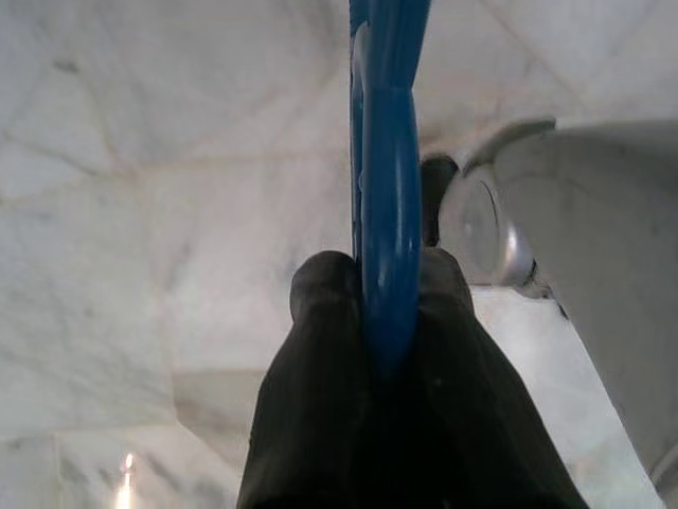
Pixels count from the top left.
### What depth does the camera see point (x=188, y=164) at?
Roughly 0.597 m

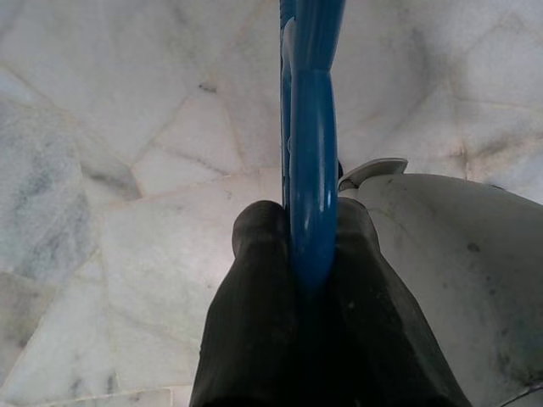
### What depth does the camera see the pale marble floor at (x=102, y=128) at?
Roughly 0.615 m

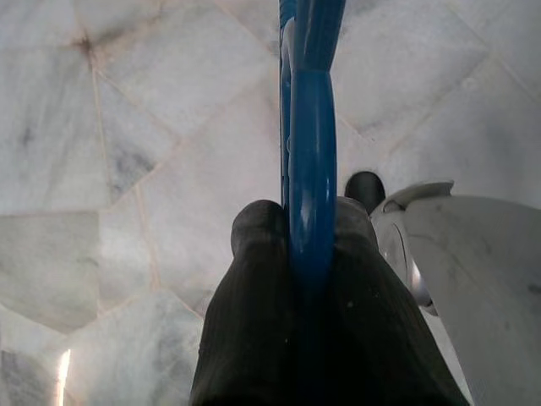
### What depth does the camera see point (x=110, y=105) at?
Roughly 0.619 m

